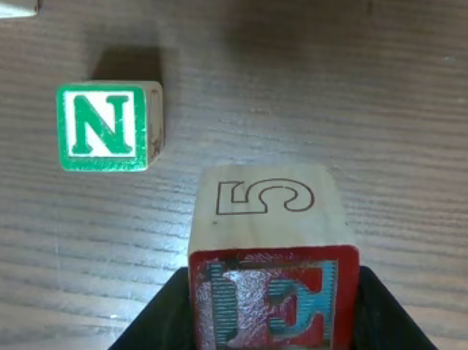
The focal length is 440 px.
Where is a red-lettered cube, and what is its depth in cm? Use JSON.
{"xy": [275, 261], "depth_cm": 7.6}
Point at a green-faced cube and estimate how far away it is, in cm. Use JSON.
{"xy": [108, 111], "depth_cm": 14.5}
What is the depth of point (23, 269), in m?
0.185
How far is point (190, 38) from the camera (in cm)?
17.1
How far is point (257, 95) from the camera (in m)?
0.176
